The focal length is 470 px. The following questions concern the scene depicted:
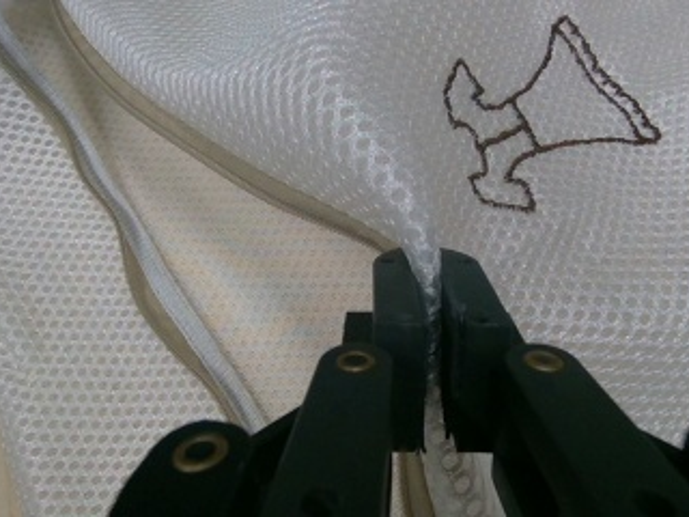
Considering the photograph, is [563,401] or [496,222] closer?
[563,401]

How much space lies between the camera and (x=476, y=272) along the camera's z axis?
3.91 inches

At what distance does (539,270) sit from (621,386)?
1.54 inches

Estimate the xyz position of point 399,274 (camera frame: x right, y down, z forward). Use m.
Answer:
(0.012, 0.003, 0.100)

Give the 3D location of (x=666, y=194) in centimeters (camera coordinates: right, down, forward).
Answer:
(11.3, -2.2, 15.5)

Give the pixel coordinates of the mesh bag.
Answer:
(248, 130)

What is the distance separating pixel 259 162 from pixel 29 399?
95 millimetres

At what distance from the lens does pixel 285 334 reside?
0.469ft

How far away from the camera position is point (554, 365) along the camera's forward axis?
0.07 metres

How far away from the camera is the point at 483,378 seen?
0.255ft

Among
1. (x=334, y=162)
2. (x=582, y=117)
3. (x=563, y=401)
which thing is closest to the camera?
(x=563, y=401)

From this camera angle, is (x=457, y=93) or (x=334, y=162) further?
(x=457, y=93)

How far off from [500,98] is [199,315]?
0.13 meters

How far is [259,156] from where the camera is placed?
153 mm

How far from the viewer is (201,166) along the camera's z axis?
173 millimetres

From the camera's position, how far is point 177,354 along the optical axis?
146mm

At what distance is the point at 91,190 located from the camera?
6.93 inches

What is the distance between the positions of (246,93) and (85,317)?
0.09 meters
